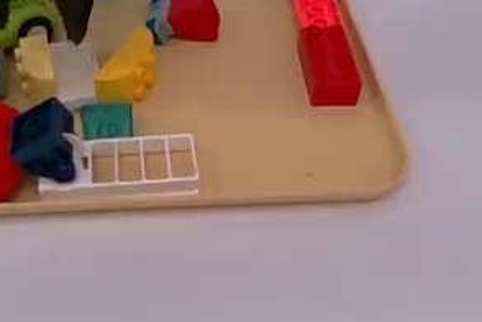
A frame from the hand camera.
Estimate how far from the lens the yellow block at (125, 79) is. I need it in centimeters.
42.6 centimeters
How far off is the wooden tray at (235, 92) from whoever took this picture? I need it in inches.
17.9 inches
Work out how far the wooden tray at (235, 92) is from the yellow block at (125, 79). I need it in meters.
0.082 meters
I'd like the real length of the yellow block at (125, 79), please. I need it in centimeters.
5.3 centimeters
